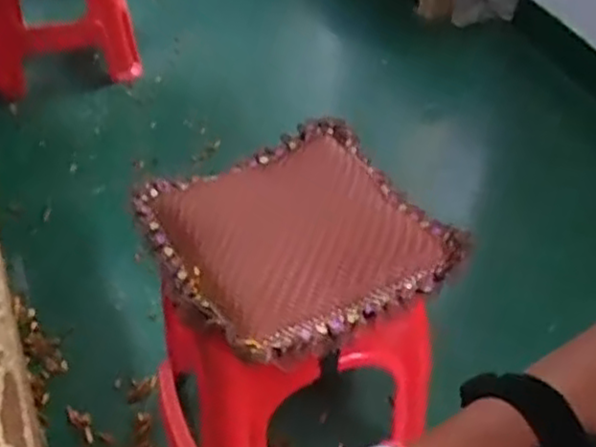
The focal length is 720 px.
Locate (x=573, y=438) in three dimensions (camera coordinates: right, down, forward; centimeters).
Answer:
(10.6, 8.3, 27.6)

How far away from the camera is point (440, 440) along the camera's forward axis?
0.884 feet

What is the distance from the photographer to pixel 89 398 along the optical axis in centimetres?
131.2

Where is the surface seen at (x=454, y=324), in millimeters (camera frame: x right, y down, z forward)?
(445, 286, 2039)

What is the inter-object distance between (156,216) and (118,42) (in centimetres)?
125.8

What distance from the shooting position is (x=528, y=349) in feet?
6.34

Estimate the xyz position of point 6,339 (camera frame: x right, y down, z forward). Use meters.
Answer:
(-0.185, 0.073, 0.453)

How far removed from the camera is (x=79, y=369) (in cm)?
135.4

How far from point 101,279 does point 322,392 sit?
551mm

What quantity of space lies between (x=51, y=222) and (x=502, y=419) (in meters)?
1.49

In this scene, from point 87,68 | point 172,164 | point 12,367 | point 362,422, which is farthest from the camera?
point 87,68

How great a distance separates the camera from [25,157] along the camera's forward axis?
1722 mm

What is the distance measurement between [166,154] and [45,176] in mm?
308

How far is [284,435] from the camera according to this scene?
1277mm

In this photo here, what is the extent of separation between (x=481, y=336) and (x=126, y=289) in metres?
0.99

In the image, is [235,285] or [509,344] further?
[509,344]

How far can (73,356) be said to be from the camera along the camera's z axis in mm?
1368

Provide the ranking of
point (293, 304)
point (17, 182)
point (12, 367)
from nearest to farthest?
1. point (12, 367)
2. point (293, 304)
3. point (17, 182)

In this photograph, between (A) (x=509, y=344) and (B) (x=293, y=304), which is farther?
(A) (x=509, y=344)

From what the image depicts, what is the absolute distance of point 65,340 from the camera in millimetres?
1388

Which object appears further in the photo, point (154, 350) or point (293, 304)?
point (154, 350)

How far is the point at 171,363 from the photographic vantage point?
115.5 cm

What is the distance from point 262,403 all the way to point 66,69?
1.43 m
